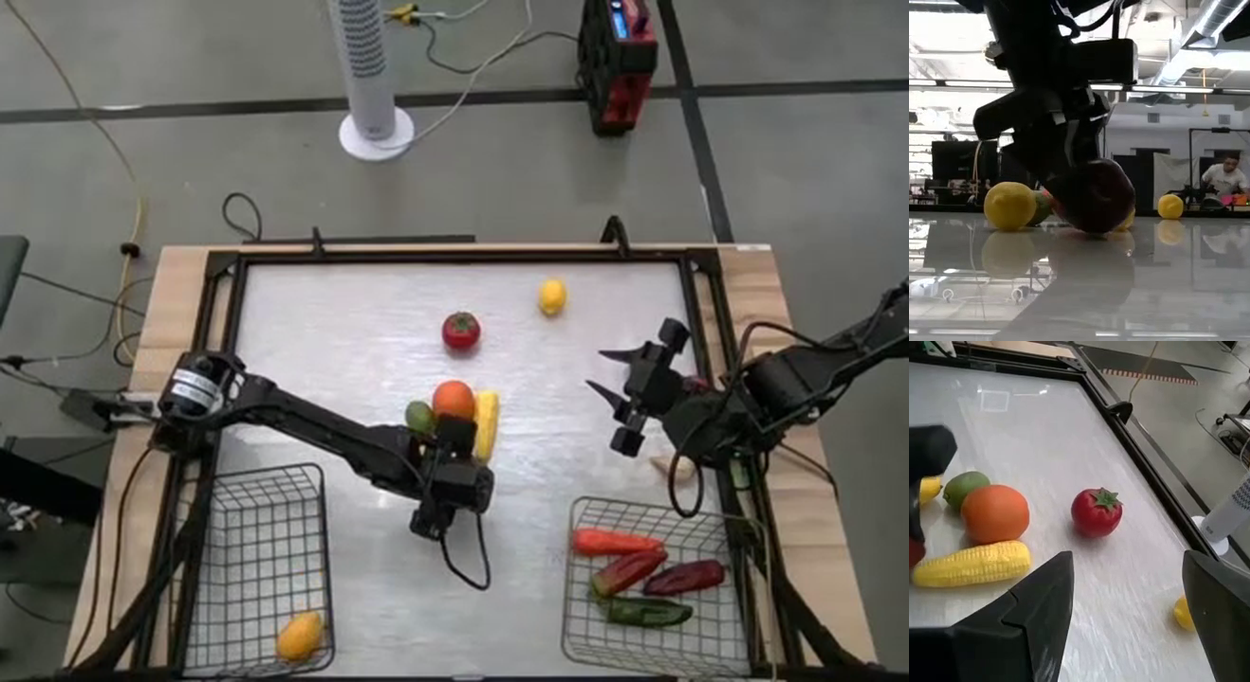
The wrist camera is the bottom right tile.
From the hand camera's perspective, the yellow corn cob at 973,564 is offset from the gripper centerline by 10.7 centimetres down.
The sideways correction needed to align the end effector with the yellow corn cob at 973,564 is 14.3 centimetres to the left.
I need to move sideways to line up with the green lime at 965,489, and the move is 17.6 centimetres to the left.
